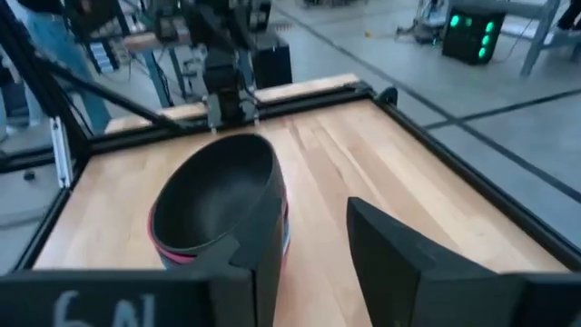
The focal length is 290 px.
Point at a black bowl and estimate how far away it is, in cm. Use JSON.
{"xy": [216, 189], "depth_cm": 36.1}
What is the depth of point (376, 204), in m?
0.486
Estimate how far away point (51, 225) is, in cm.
52.4
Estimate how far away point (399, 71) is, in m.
3.293
